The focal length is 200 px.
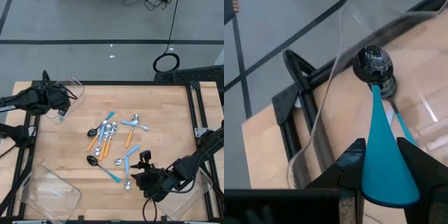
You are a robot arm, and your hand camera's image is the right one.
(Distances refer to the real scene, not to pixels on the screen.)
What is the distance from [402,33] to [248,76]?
6.075 ft

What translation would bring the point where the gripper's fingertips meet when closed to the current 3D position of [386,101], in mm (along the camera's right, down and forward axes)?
(56, -37, 201)

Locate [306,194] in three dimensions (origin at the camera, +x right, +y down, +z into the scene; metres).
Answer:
(-0.005, 0.014, 0.036)

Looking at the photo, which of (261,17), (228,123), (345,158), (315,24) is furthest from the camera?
(261,17)

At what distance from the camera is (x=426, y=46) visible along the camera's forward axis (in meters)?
0.30

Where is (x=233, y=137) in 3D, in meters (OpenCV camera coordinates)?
(-0.874, 0.216, 1.815)

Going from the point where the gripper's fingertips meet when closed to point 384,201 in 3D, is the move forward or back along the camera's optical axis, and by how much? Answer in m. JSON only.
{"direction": "back", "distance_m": 0.042}

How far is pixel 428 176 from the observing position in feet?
0.20

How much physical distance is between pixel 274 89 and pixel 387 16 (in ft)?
4.92

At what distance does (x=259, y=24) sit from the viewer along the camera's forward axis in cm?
205.7

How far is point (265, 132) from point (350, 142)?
19.0 centimetres

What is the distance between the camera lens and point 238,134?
178.6 centimetres

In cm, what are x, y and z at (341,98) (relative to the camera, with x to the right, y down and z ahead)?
(1.0, -2.3, 35.4)

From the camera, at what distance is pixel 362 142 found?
0.10 metres

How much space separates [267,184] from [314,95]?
187 mm

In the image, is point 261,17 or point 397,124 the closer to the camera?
point 397,124

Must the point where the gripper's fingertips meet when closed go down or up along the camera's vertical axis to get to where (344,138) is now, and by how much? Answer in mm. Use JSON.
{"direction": "down", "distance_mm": 23}

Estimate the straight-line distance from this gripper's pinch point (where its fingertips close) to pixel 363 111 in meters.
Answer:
0.22

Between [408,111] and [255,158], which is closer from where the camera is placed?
[408,111]

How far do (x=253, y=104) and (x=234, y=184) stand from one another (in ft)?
2.14

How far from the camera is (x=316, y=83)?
0.38 m

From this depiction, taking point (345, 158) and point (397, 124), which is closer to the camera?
point (345, 158)

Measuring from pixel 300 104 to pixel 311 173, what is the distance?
0.12 m

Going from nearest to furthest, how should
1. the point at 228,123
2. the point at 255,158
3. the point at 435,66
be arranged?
the point at 435,66 < the point at 255,158 < the point at 228,123

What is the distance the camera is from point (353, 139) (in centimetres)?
32.3

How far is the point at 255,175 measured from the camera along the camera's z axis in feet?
1.34

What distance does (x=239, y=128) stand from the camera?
180.0cm
